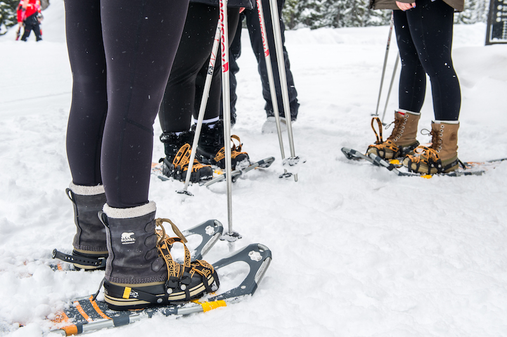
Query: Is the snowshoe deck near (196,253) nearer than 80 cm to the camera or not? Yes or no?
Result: No.
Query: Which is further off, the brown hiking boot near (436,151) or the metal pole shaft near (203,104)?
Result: The farther one is the brown hiking boot.
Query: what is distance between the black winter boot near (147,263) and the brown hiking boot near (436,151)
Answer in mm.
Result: It's about 1509 mm.
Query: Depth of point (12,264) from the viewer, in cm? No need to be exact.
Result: That's 132 cm.
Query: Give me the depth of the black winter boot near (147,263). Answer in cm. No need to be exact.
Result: 118 cm.
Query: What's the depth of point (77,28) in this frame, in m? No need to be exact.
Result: That's 1.20 m.
